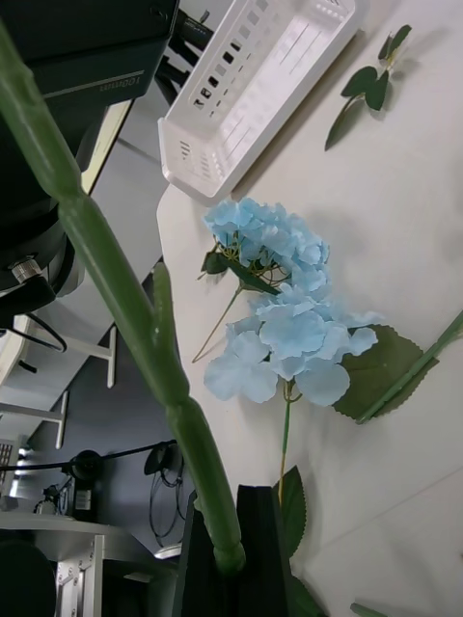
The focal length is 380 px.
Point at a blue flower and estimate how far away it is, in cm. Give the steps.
Position in the image: (243, 364)
Opposite edges: (220, 399), (269, 350)
Span in the image = sqrt((269 - 220)**2 + (399 - 350)**2) = 69 px
Real span ~ 5.8 cm
Depth = focal length * real span / span in the image = 380 * 5.8 / 69 = 31.9 cm
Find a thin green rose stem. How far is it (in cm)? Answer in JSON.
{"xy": [422, 361], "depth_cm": 30.2}
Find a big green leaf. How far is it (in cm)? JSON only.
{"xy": [293, 508], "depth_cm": 33.7}
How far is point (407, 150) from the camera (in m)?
0.388
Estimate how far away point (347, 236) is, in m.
0.417
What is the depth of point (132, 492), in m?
2.208
